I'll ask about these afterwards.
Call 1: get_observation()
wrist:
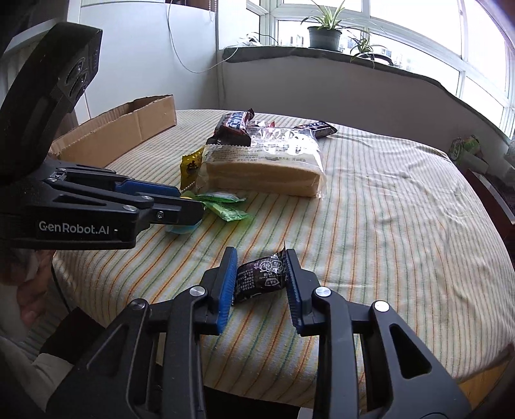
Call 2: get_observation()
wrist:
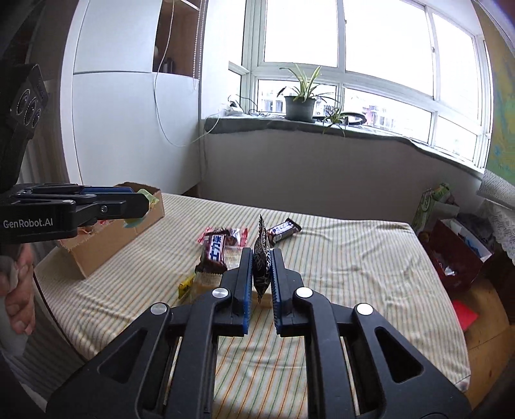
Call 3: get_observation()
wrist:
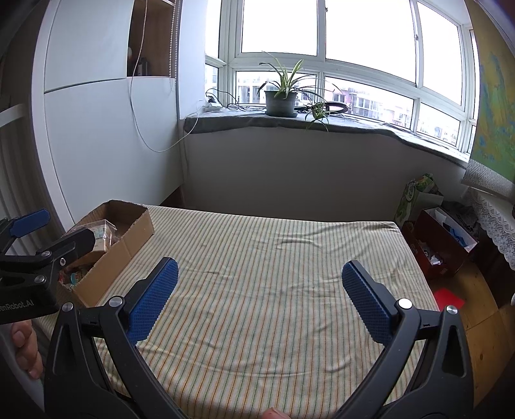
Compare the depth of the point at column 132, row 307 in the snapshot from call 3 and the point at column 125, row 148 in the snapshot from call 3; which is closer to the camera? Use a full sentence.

From the camera's viewpoint, the closer of the point at column 132, row 307 in the snapshot from call 3 and the point at column 125, row 148 in the snapshot from call 3 is the point at column 132, row 307 in the snapshot from call 3.

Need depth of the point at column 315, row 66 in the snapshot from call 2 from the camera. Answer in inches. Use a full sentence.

The point at column 315, row 66 in the snapshot from call 2 lies at roughly 47.5in from the camera.

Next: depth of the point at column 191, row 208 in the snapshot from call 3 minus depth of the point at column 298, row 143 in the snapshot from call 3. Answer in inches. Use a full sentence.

The depth of the point at column 191, row 208 in the snapshot from call 3 exceeds that of the point at column 298, row 143 in the snapshot from call 3 by 10.4in.

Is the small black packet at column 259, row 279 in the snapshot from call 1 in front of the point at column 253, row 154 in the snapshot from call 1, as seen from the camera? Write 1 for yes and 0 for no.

1

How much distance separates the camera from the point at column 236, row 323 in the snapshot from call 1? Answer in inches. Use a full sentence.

The point at column 236, row 323 in the snapshot from call 1 is at a depth of 3.8in.

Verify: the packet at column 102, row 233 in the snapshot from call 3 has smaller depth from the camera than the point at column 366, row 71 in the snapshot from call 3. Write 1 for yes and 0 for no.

1

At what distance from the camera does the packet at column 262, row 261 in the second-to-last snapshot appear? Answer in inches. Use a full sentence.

The packet at column 262, row 261 in the second-to-last snapshot has a depth from the camera of 4.2in.

